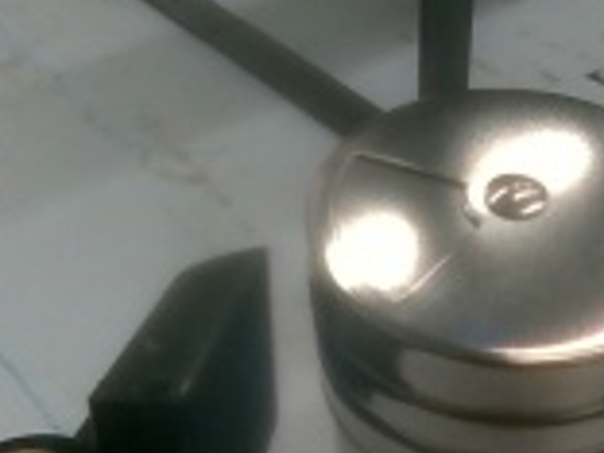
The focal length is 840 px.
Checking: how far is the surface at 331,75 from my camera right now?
24.4 centimeters
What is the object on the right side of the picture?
A shiny, round metal container
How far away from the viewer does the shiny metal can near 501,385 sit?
6.1 centimeters
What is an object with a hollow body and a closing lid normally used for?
Holding or storing things
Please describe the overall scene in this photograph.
A shiny, cylindrical metal object with a round fitting on its top stands on a pale, slightly marked surface. Two dark, straight bars extend from behind it towards the top of the picture, and a dark, angular block is visible at the lower left. The image is somewhat blurry, and bright reflections appear on the metal.
